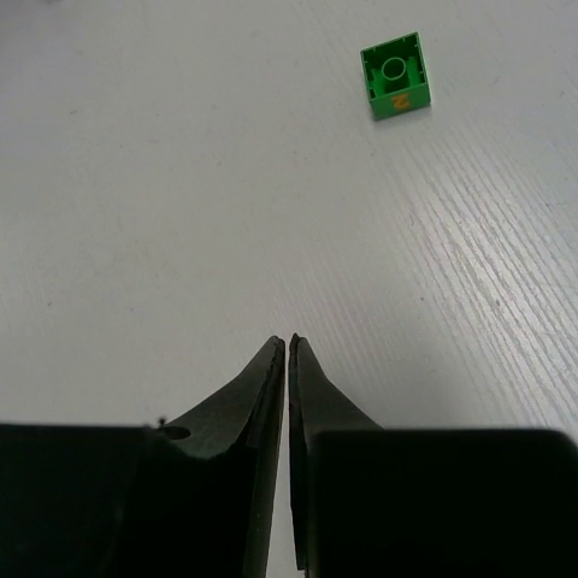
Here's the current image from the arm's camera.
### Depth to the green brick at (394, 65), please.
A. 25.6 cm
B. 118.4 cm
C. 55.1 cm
A

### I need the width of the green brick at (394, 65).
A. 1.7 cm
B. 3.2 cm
B

